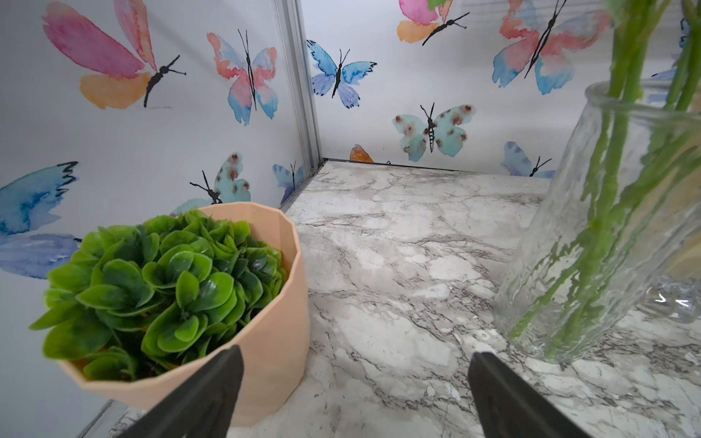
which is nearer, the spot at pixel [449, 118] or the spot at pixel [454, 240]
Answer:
The spot at pixel [454, 240].
